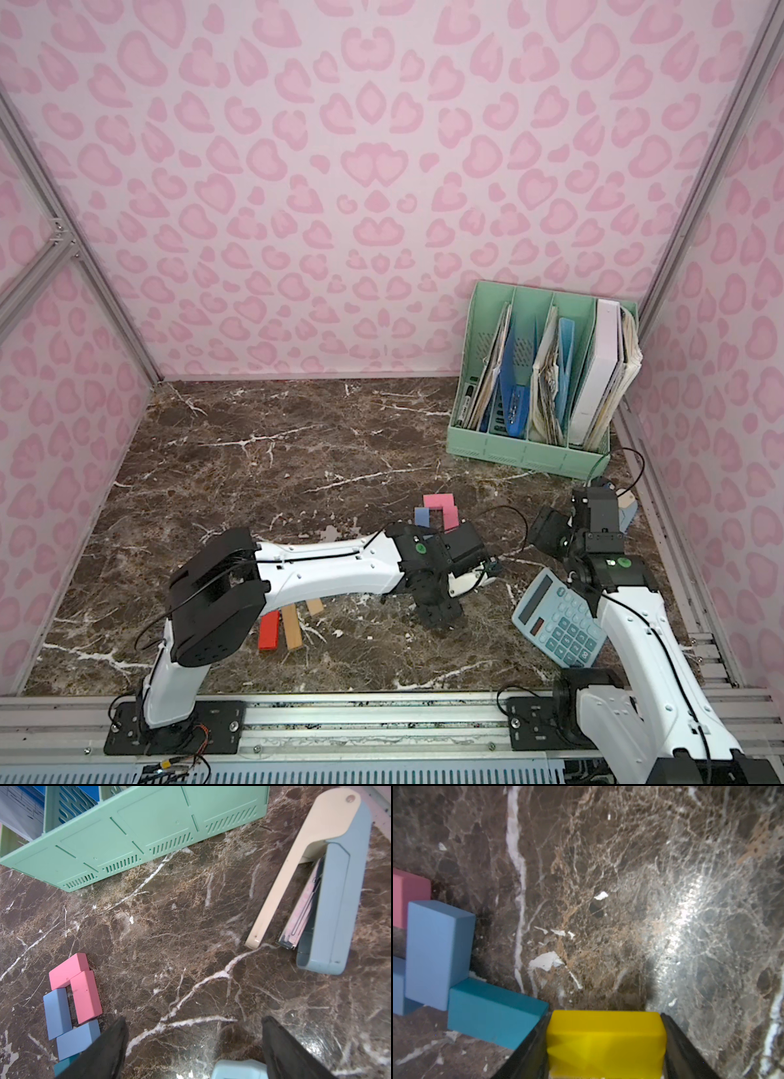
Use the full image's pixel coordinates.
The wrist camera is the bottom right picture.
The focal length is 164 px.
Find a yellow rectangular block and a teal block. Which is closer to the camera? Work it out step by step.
Yellow rectangular block: pixel (606, 1039), depth ≈ 8.0 cm
Teal block: pixel (492, 1014), depth ≈ 10.4 cm
Compare the depths: 8.0 < 10.4
Closer to the camera: yellow rectangular block
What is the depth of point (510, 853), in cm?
9.8
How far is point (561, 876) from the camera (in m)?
0.098
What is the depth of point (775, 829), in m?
0.086
